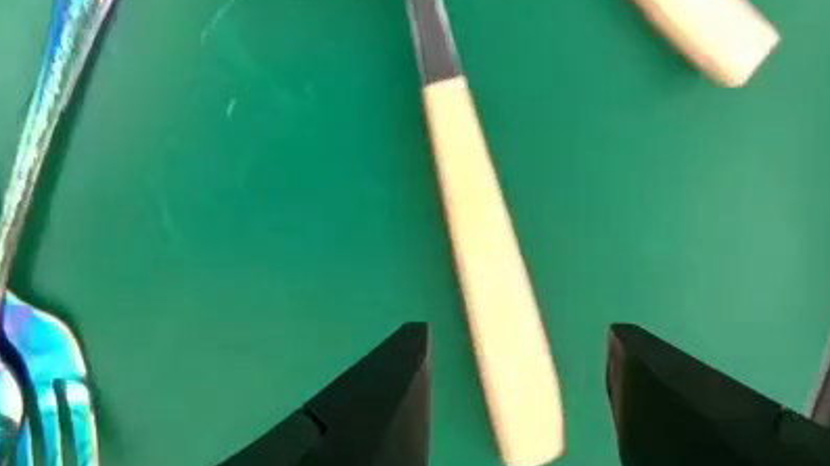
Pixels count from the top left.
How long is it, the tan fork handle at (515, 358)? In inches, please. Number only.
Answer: 4.0
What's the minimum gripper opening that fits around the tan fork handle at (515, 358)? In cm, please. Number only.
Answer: 1.6
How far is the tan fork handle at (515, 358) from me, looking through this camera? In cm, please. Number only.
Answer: 17.4
